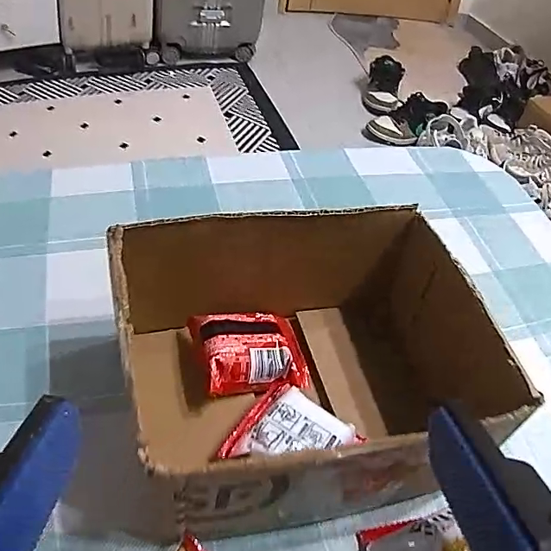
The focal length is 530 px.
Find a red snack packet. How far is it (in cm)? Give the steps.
Location: (246, 348)
Opposite edges: (244, 314), (252, 391)
Apparent span = √((252 − 244)² + (391 − 314)²) = 77 px
Actual span ≈ 5.9 cm
Distance from the camera = focal length × actual span ÷ apparent span = 530 × 5.9 ÷ 77 = 40.6 cm
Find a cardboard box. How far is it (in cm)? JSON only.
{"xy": [399, 337], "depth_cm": 44.9}
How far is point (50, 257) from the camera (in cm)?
49.0
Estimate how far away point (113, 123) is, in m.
1.684
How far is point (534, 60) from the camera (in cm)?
247.4
